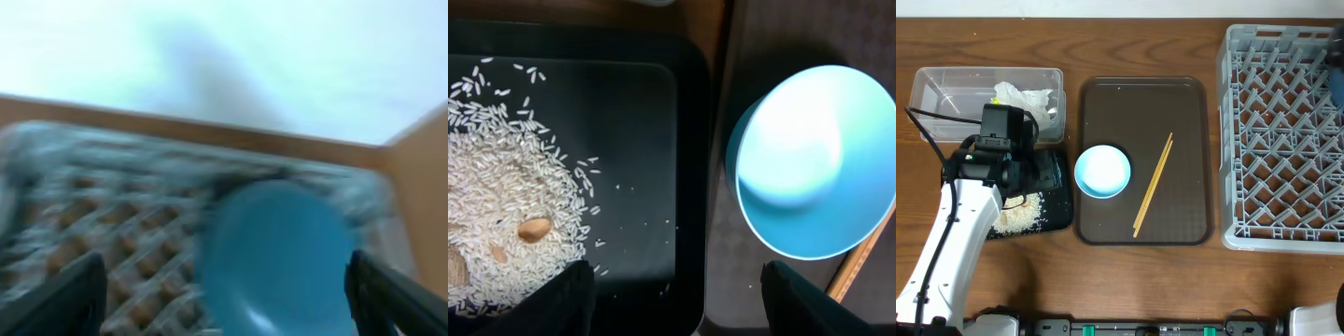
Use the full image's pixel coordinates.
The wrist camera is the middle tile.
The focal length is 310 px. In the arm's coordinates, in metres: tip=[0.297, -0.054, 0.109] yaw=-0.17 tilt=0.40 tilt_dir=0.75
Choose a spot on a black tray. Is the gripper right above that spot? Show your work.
Black tray: pixel (627, 93)
Going straight down, the gripper lands at: (632, 194)
Error right in the image ≈ -0.002 m
Error up in the image ≈ 0.066 m
Image right, in the arm's axes = (cos(yaw), sin(yaw)) = (cos(-0.17), sin(-0.17)) = (0.986, -0.169)
Image up, in the arm's axes = (-sin(yaw), cos(yaw)) = (0.169, 0.986)
Move = error right × image right + error up × image up = -0.002 × (0.986, -0.169) + 0.066 × (0.169, 0.986) = (0.009, 0.065) m
Goal = tip + move = (0.297, -0.054) + (0.009, 0.065) = (0.306, 0.011) m
Length of the move = √(0.009² + 0.065²) = 0.066 m
Lined up (within 0.02 m)? 0.066 ≥ 0.02, so no
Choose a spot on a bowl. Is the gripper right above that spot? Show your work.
Bowl: pixel (815, 160)
Going straight down, the gripper lands at: (632, 194)
Error right in the image ≈ 0.139 m
Error up in the image ≈ 0.021 m
Image right, in the arm's axes = (cos(yaw), sin(yaw)) = (cos(-0.17), sin(-0.17)) = (0.986, -0.169)
Image up, in the arm's axes = (-sin(yaw), cos(yaw)) = (0.169, 0.986)
Move = error right × image right + error up × image up = 0.139 × (0.986, -0.169) + 0.021 × (0.169, 0.986) = (0.141, -0.003) m
Goal = tip + move = (0.297, -0.054) + (0.141, -0.003) = (0.438, -0.057) m
Length of the move = √(0.141² + (-0.003)²) = 0.141 m
Lined up (within 0.02 m)? 0.141 ≥ 0.02, so no
